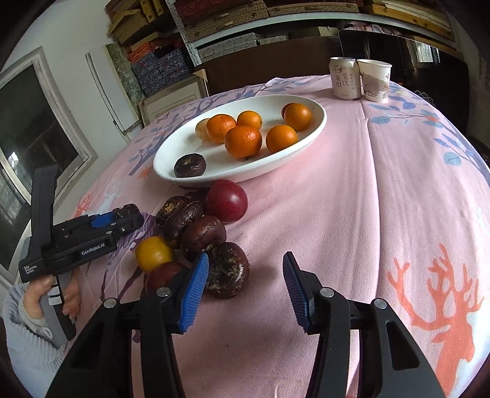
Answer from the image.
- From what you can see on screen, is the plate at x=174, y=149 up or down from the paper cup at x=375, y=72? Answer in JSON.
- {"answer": "down"}
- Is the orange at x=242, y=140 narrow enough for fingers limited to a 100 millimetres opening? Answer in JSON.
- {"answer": true}
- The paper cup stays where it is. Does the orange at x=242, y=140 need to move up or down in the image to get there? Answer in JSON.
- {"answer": "up"}
